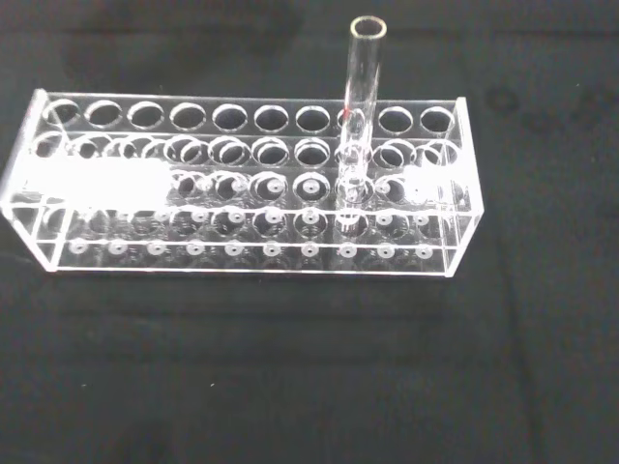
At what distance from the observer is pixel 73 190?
34.2cm

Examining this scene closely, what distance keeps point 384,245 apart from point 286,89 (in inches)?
6.62

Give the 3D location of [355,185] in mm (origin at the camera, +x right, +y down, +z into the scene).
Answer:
(24, -27, 335)

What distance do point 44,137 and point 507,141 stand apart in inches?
11.95

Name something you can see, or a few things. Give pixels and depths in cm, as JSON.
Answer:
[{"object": "test tube", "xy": [363, 92], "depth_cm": 29.0}, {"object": "rack", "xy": [243, 207], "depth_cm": 33.3}]

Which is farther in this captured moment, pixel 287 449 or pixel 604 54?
pixel 604 54

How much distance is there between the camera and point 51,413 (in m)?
0.316

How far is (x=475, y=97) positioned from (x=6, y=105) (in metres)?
0.344

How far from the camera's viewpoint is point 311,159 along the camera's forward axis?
364 millimetres

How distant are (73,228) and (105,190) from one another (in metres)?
0.032

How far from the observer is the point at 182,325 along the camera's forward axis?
1.129 ft

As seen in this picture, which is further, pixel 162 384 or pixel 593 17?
pixel 593 17

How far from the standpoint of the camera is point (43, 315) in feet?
1.133

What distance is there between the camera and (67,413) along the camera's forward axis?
31.6 cm

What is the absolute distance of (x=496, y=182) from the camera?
15.96 inches

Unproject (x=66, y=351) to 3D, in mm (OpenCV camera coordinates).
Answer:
(-138, 67, 334)

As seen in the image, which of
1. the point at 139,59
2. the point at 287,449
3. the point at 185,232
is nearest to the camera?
the point at 287,449

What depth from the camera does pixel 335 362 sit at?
33.4cm
